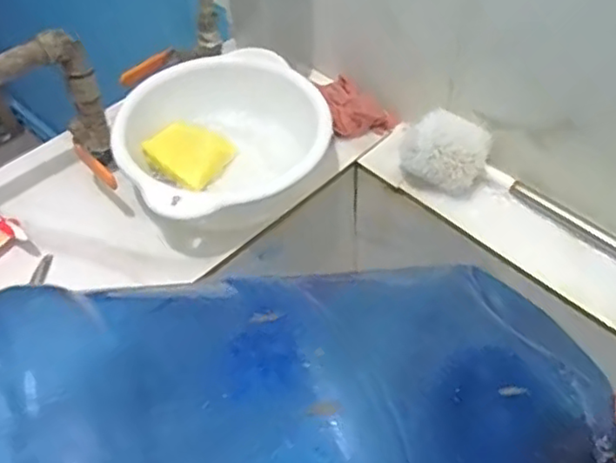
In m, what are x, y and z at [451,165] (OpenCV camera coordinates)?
(0.138, -0.064, 0.623)

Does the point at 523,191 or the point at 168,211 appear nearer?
the point at 168,211

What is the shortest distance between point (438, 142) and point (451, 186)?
0.048 meters

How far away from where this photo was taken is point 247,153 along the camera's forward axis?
0.681 metres

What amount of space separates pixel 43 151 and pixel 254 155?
23.8 cm

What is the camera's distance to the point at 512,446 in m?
0.356

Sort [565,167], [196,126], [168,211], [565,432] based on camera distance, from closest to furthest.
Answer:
[565,432], [168,211], [565,167], [196,126]

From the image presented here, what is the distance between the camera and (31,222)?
0.636m

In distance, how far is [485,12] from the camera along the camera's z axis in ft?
1.878

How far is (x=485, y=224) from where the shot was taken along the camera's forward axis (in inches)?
25.35

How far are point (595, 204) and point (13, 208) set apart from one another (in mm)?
575

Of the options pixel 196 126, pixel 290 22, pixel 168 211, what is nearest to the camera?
pixel 168 211

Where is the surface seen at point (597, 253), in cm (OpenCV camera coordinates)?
(27.0, 2.1, 60.1)

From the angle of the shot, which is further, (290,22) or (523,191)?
(290,22)

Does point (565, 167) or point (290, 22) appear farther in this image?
point (290, 22)

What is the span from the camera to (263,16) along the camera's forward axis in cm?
75.3

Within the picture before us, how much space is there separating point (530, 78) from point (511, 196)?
12.0 centimetres

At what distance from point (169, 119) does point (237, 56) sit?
0.098 m

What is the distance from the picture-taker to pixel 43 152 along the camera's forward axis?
71.1cm

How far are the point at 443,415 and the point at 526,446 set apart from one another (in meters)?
0.055

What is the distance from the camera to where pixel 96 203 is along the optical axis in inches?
25.92

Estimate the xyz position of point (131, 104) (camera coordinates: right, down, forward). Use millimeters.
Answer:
(-174, -125, 637)

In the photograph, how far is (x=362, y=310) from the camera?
36.9cm
